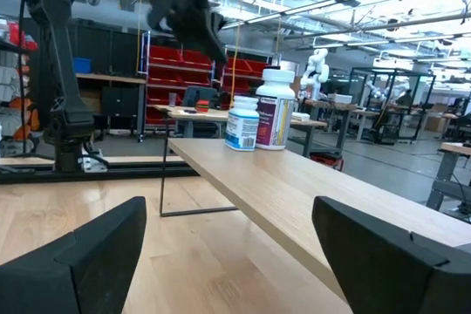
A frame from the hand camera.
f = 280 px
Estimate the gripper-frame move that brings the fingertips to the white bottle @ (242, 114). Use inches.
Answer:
right: 2.0, down: 1.4, forward: 13.1
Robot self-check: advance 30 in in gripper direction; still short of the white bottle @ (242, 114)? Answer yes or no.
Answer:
No.
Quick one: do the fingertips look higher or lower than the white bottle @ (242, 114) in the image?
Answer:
Lower.
